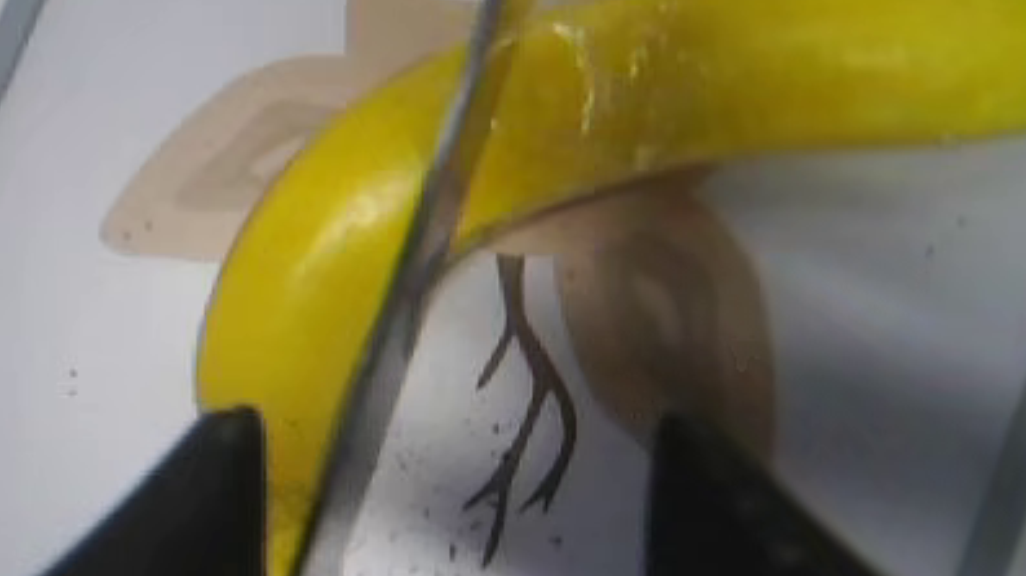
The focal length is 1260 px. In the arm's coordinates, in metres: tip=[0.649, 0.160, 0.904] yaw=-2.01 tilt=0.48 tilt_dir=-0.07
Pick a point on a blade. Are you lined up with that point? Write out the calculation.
Blade: pixel (481, 58)
Where the gripper would land: (565, 401)
Error right in the image ~ -0.012 m
Error up in the image ~ 0.062 m
Image right, in the arm's axes = (cos(yaw), sin(yaw)) = (cos(-2.01), sin(-2.01)) = (-0.425, -0.905)
Image up, in the arm's axes = (-sin(yaw), cos(yaw)) = (0.905, -0.425)
Move = error right * image right + error up * image up = -0.012 * (-0.425, -0.905) + 0.062 * (0.905, -0.425) = (0.061, -0.015) m
New position = tip + move = (0.649, 0.160) + (0.061, -0.015) = (0.710, 0.145) m
Length of the move = sqrt(0.061**2 + (-0.015)**2) = 0.063 m
Lined up (within 0.02 m)? 0.063 >= 0.02, so no
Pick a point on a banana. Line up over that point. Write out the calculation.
Banana: pixel (768, 68)
Where the gripper would land: (565, 401)
Error right in the image ~ 0.036 m
Error up in the image ~ 0.058 m
Image right, in the arm's axes = (cos(yaw), sin(yaw)) = (cos(-2.01), sin(-2.01)) = (-0.425, -0.905)
Image up, in the arm's axes = (-sin(yaw), cos(yaw)) = (0.905, -0.425)
Move = error right * image right + error up * image up = 0.036 * (-0.425, -0.905) + 0.058 * (0.905, -0.425) = (0.037, -0.057) m
New position = tip + move = (0.649, 0.160) + (0.037, -0.057) = (0.686, 0.103) m
Length of the move = sqrt(0.037**2 + (-0.057)**2) = 0.068 m
Lined up before moving (within 0.02 m)? 0.068 >= 0.02, so no
